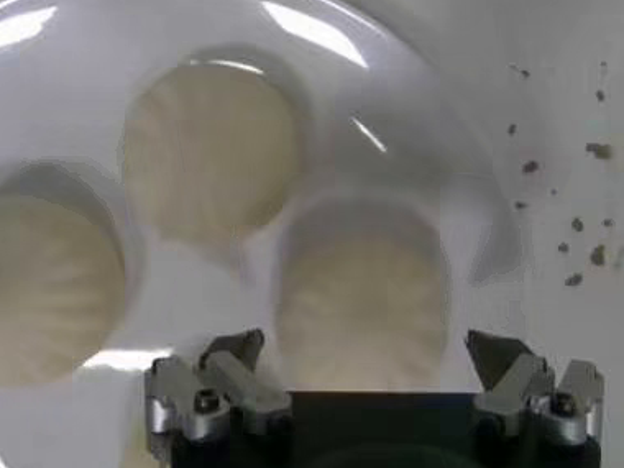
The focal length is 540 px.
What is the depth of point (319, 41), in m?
0.246
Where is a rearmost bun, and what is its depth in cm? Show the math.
Location: (362, 299)
Edge pixels: (278, 313), (445, 313)
Apparent size = 445 - 278 = 167 px
Physical size: about 8.2 cm
Distance = focal length * physical size / apparent size = 540 * 8.2 / 167 = 26.5 cm
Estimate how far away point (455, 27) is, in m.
0.275
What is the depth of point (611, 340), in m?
0.283
